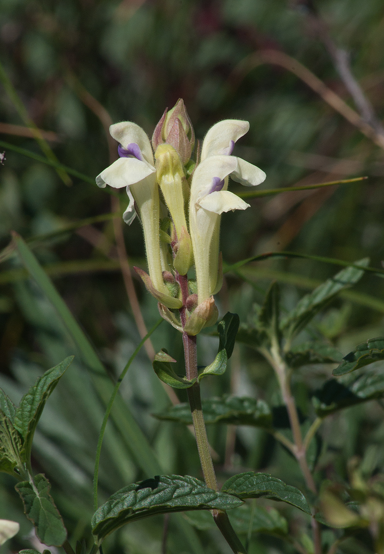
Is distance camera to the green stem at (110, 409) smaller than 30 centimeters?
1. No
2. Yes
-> 2
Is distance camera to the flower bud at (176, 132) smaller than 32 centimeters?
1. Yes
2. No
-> 1
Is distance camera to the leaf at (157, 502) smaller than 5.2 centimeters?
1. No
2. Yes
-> 1
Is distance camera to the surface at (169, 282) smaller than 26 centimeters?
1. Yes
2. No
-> 1
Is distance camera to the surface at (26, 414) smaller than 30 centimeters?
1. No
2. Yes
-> 2
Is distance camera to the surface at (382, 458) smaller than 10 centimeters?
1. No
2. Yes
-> 1
